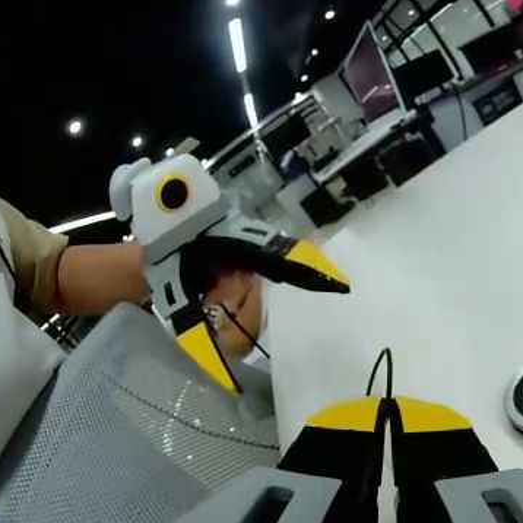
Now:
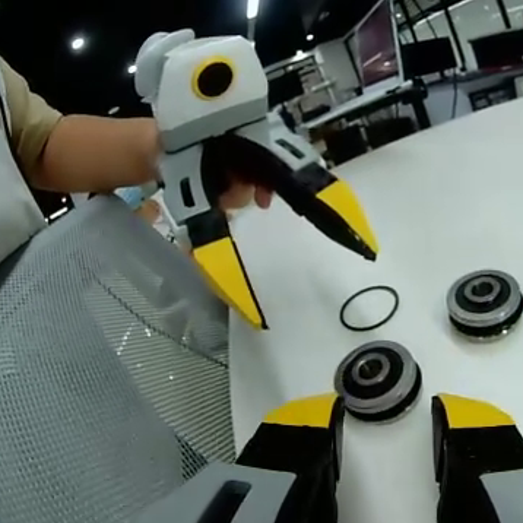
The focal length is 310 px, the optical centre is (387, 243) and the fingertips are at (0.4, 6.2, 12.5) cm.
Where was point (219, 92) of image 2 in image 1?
[181, 204]
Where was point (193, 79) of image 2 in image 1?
[157, 198]
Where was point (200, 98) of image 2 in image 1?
[167, 212]
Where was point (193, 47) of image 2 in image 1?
[151, 171]
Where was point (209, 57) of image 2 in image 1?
[165, 176]
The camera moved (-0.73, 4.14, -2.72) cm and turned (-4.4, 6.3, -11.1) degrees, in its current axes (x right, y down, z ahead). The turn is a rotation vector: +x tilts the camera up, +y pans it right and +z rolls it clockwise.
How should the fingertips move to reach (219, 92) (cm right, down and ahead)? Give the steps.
Match in image 1: (181, 204)
Lens distortion: too large to triangulate
Estimated depth ~ 15.4 cm
Right of the camera ~ -10.3 cm
Down from the camera ~ -9.3 cm
Offset = (right, down, depth) - fingertips = (-10.3, -9.3, 15.4) - (0.4, 6.2, 12.5) = (-10.7, -15.5, 2.9) cm
Is that point where the fingertips would close? no
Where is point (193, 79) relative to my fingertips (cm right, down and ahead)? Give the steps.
Match in image 1: (157, 198)
Lens distortion: too large to triangulate
Estimated depth ~ 13.7 cm
Right of the camera ~ -11.4 cm
Down from the camera ~ -9.6 cm
Offset = (right, down, depth) - fingertips = (-11.4, -9.6, 13.7) - (0.4, 6.2, 12.5) = (-11.8, -15.8, 1.2) cm
Is that point where the fingertips would close? no
